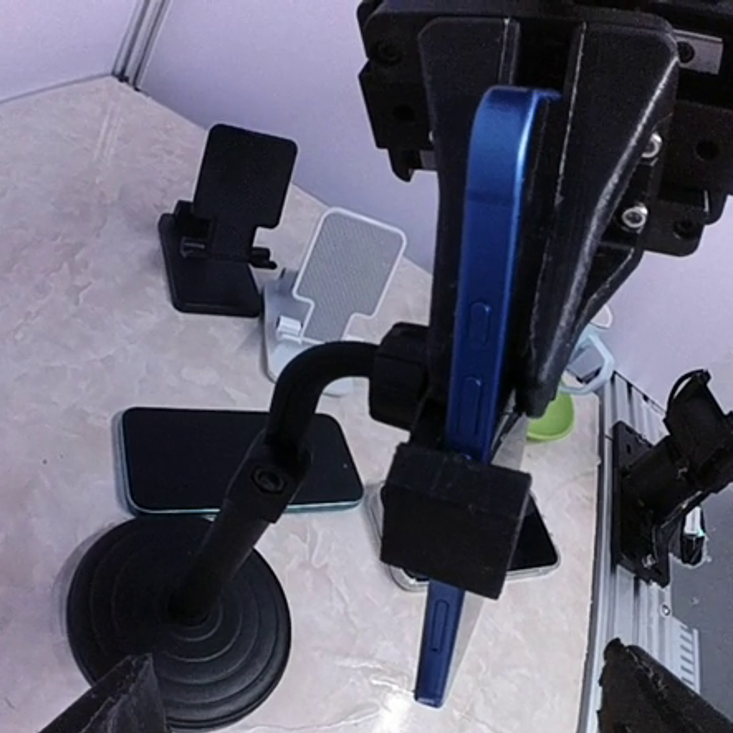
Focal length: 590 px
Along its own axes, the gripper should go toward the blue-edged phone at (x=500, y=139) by 0.015 m right and 0.086 m up.
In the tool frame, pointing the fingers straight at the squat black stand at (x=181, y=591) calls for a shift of 0.086 m left and 0.093 m down.
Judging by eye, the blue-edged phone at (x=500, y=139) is 0.072 m from the camera.
